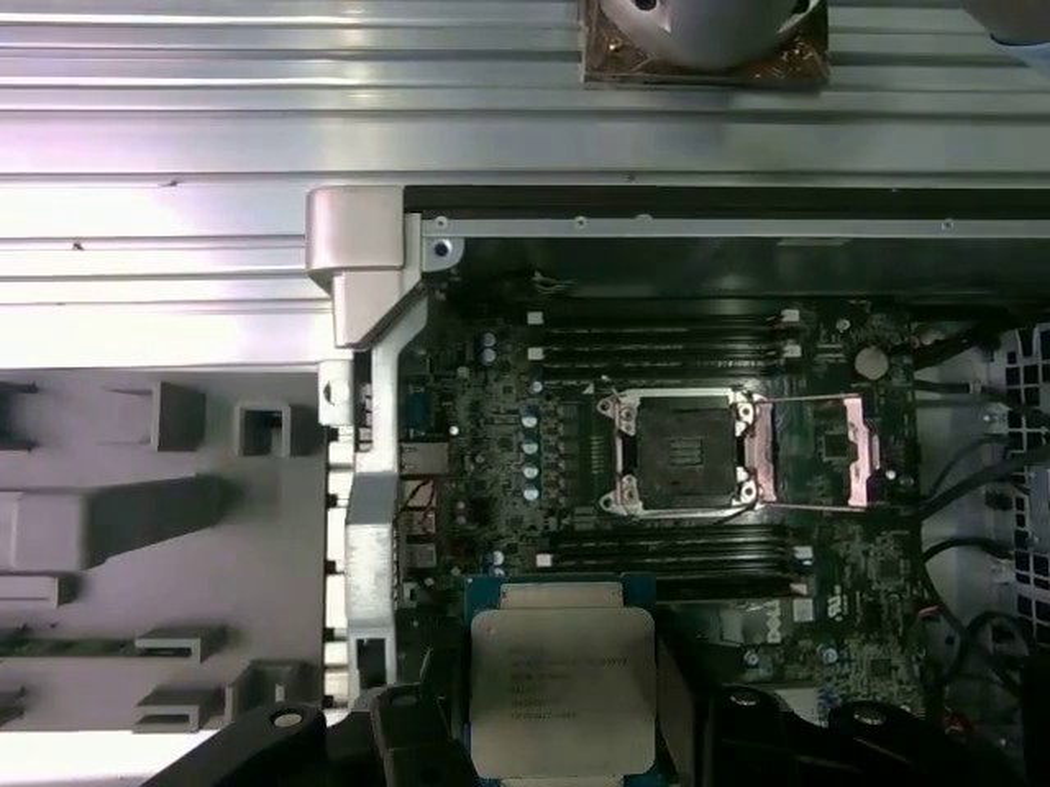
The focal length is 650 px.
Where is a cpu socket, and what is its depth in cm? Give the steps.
Pixel: (694, 446)
Edge pixels: (615, 454), (771, 449)
Size in pixels = sqrt((771 - 615)**2 + (454 - 449)**2) = 156 px
Real size ~ 9.0 cm
Depth = focal length * real size / size in pixels = 650 * 9.0 / 156 = 37.5 cm
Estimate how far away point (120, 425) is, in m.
0.380
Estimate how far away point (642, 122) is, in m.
0.414
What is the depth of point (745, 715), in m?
0.108
